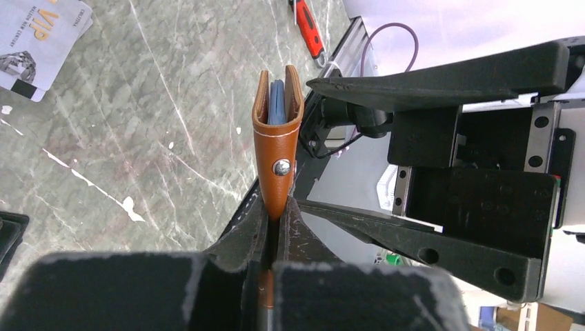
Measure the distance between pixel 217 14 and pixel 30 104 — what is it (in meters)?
0.241

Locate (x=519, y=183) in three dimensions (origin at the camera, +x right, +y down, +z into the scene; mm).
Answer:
(112, 8, 145)

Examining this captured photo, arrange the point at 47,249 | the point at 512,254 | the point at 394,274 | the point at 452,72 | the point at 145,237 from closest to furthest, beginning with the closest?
the point at 394,274 → the point at 512,254 → the point at 452,72 → the point at 47,249 → the point at 145,237

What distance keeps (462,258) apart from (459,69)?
0.313ft

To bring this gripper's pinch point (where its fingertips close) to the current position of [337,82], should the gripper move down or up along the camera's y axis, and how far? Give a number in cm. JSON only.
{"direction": "up", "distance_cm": 6.6}

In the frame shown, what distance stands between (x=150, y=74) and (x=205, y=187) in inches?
5.86

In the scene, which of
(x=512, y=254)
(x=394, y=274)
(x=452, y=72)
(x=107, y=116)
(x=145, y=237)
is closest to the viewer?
(x=394, y=274)

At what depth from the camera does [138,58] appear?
12.36 inches

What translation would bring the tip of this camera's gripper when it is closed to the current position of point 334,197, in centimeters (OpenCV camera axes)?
(9.8, 4.8, 49.5)

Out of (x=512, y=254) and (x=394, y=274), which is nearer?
(x=394, y=274)

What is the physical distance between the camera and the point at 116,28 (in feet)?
0.972

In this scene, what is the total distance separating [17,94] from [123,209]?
0.133m

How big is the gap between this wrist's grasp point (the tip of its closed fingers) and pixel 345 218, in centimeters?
4.0

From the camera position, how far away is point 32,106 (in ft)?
0.814

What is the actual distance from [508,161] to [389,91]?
7.8cm

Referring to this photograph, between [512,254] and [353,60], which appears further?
[353,60]

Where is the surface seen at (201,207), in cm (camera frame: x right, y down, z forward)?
(-11.5, 5.2, 38.2)

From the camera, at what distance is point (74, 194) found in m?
0.273

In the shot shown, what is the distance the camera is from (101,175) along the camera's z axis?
0.952ft

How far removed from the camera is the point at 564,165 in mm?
142

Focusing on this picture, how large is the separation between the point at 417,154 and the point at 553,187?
0.074 meters

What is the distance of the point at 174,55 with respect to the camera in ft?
1.136

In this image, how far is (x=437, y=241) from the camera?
0.151 m

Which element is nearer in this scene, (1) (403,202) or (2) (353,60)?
(1) (403,202)

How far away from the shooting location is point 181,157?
14.08 inches

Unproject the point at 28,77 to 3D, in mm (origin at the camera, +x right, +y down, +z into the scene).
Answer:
(-208, -71, 233)

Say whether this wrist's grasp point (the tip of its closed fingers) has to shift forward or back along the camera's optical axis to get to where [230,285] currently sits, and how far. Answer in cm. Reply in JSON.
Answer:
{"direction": "back", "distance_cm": 10.5}
